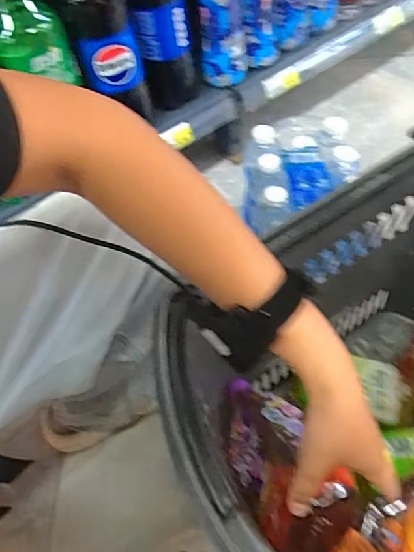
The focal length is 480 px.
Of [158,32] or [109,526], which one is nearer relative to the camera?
[109,526]

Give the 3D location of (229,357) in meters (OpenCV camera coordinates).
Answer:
(0.017, 0.059, 0.362)

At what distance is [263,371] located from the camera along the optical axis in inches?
26.11

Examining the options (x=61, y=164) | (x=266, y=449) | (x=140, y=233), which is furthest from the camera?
(x=266, y=449)

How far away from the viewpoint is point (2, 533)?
704 millimetres

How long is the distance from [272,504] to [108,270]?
0.887 ft

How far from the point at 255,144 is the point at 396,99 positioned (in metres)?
0.572

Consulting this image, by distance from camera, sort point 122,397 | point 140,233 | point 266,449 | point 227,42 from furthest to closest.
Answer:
point 227,42 > point 122,397 > point 266,449 > point 140,233

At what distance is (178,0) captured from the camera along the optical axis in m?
0.755

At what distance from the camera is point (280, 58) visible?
969 mm

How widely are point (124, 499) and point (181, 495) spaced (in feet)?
0.275

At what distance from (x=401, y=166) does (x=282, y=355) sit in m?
0.314

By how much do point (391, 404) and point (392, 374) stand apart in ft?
0.134

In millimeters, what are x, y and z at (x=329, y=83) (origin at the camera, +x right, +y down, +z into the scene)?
(312, -490, 1178)

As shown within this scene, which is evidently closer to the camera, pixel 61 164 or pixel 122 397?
pixel 61 164

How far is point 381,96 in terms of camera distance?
3.842 ft

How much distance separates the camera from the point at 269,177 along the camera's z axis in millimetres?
773

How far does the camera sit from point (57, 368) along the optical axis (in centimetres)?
46.4

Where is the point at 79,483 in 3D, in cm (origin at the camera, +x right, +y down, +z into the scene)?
(-18.8, 30.6, 74.1)

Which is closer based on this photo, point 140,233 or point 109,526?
point 140,233

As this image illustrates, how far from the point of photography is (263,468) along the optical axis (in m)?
0.506

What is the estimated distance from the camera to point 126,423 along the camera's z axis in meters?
0.743

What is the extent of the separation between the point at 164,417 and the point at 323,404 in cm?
13.8
